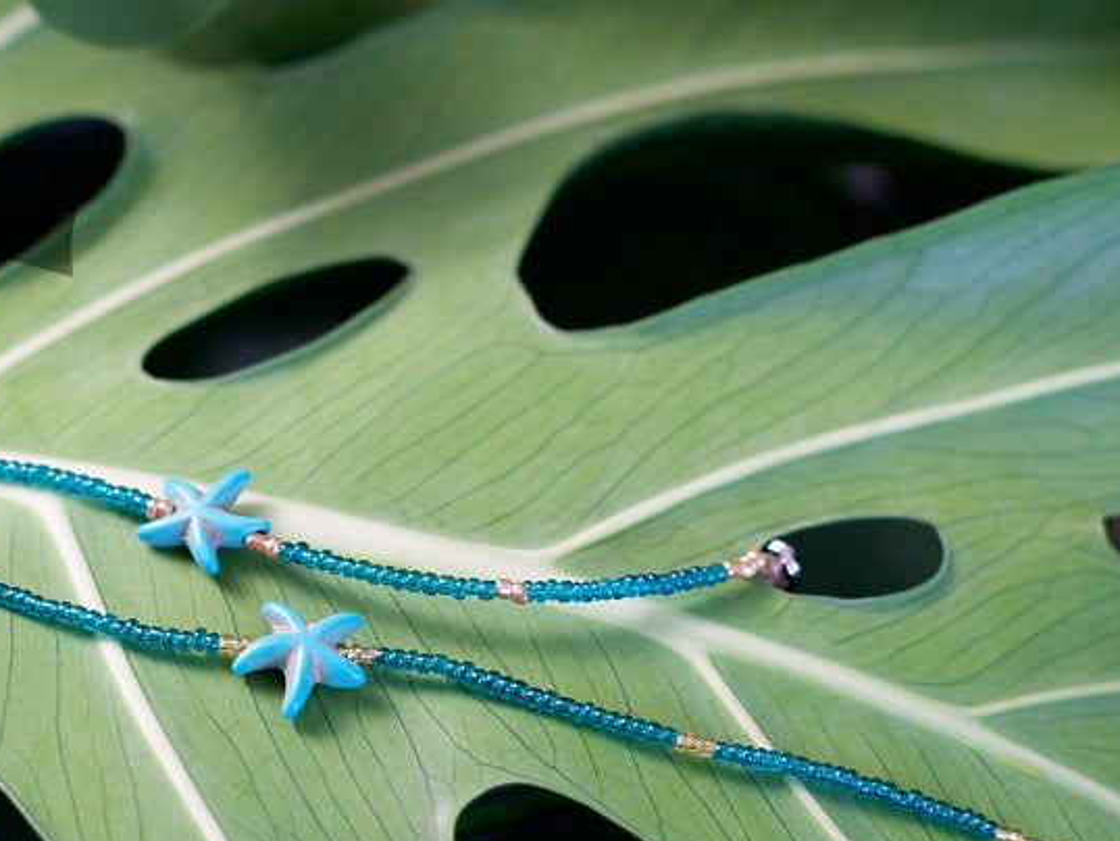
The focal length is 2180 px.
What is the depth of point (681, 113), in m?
0.327
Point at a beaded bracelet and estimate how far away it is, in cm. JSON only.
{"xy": [173, 523], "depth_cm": 30.1}
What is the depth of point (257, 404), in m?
0.319
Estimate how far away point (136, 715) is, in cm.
29.4
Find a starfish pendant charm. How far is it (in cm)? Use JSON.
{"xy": [302, 654], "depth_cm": 29.1}
